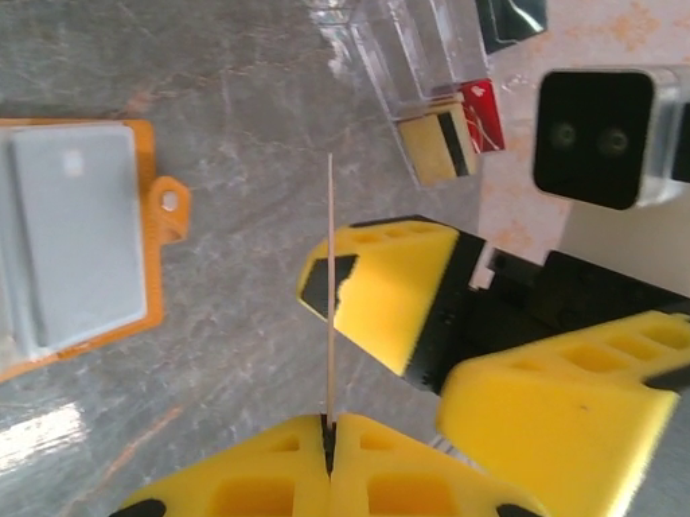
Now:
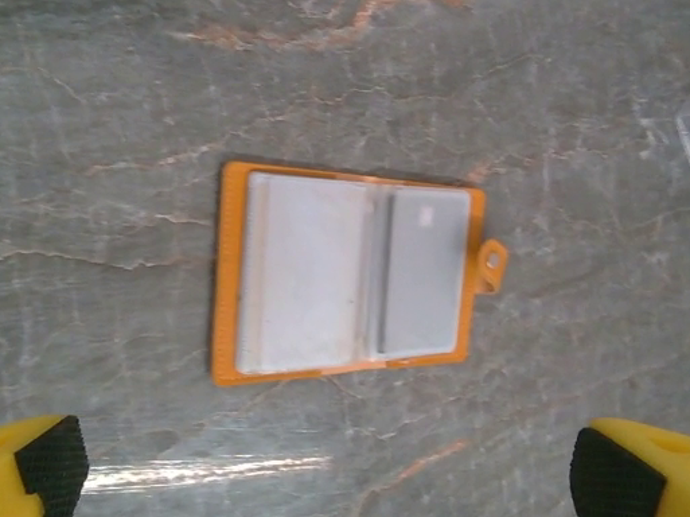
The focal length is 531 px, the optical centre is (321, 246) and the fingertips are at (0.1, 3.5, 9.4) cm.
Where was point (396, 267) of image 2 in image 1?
[40, 235]
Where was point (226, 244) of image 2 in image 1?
out of view
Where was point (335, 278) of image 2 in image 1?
out of view
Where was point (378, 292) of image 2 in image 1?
[22, 272]
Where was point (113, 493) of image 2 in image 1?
out of view
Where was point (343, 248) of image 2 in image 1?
out of view
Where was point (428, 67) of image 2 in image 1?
out of view
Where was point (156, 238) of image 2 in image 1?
out of view
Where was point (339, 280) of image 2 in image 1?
out of view
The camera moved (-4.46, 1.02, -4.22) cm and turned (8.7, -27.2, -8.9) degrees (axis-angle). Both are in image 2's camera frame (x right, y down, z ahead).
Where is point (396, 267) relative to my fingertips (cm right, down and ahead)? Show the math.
Match in image 1: (40, 235)
Lens distortion: small
Without the rotation = (40, 235) rotated by (-8.7, 27.2, 8.9) degrees = (312, 294)
Disparity in x = 312 - 396 = -84 px
Pixels from centre = 312 - 321 = -9 px
Depth = (focal length * move right - pixels from centre * move ahead) / disparity = (531 * (-4.46) - (-9) * (-4.22)) / (-84) = (-2368.26 - 37.98) / (-84) = -2406.24 / (-84) = 28.6 cm
Right of the camera = (x - centre x) * depth / focal length = (396 - 321) * 28.6 / 531 = 4.0 cm
Down from the camera = (y - centre y) * depth / focal length = (267 - 246) * 28.6 / 531 = 1.1 cm
Offset = (right, down, depth) - fingertips = (4.0, 1.1, 28.6) - (0.1, 3.5, 9.4) = (3.9, -2.4, 19.2) cm
Between the fingers? no
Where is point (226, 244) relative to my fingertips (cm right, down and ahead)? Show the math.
Match in image 1: out of view, so can't triangulate
Depth by eye ~ 24.2 cm
Right of the camera = (x - centre x) * depth / focal length = (226 - 321) * 24.2 / 531 = -4.3 cm
Down from the camera = (y - centre y) * depth / focal length = (244 - 246) * 24.2 / 531 = -0.1 cm
Offset = (right, down, depth) - fingertips = (-4.3, -0.1, 24.2) - (0.1, 3.5, 9.4) = (-4.4, -3.6, 14.8) cm
Between the fingers? no
